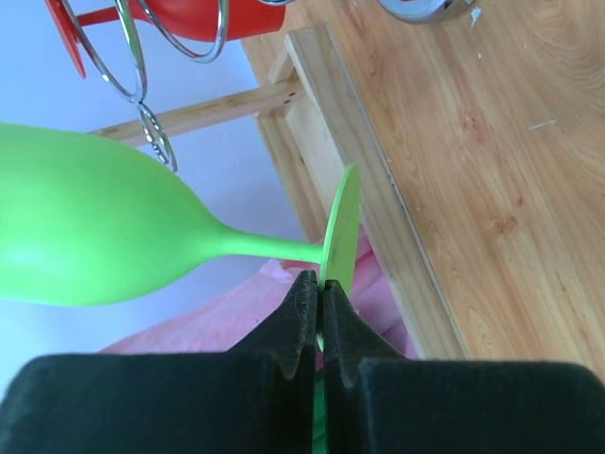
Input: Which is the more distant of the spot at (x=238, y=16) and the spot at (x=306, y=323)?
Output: the spot at (x=238, y=16)
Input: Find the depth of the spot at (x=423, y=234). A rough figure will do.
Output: 46 cm
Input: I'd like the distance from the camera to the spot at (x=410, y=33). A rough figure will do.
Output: 36 cm
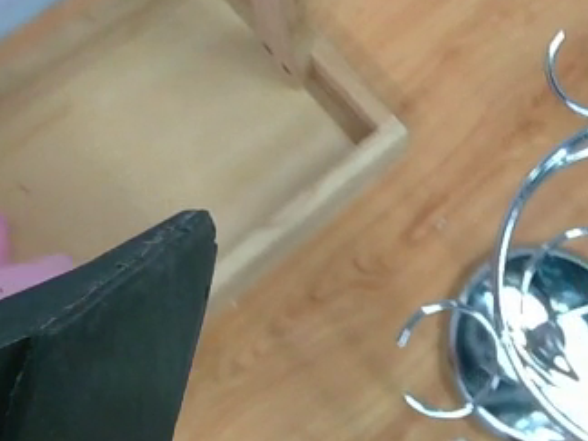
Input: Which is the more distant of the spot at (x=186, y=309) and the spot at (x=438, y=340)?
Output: the spot at (x=438, y=340)
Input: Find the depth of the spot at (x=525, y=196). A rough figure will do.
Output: 29 cm
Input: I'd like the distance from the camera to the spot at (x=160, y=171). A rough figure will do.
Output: 56 cm
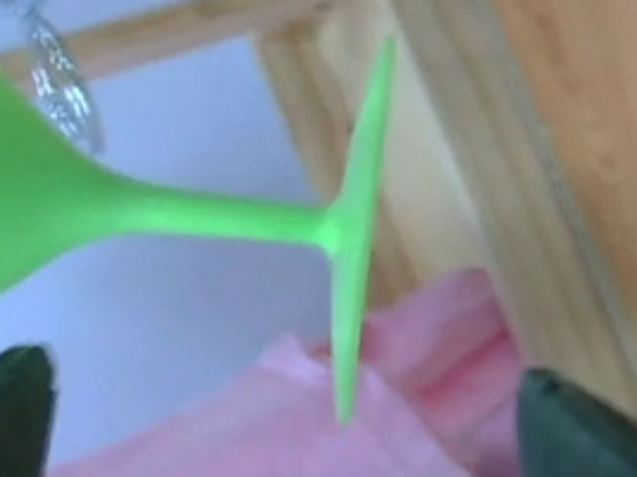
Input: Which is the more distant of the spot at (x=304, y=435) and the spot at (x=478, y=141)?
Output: the spot at (x=478, y=141)
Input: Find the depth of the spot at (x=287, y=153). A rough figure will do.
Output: 79 cm
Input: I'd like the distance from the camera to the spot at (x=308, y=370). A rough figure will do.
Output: 38 cm
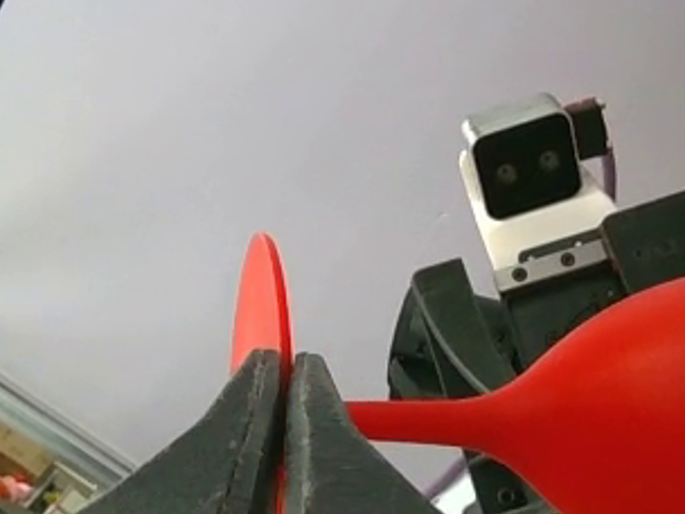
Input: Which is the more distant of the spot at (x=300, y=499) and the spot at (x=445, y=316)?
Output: the spot at (x=445, y=316)
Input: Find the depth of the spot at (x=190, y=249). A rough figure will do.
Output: 87 cm
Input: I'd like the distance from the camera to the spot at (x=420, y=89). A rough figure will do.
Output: 79 cm
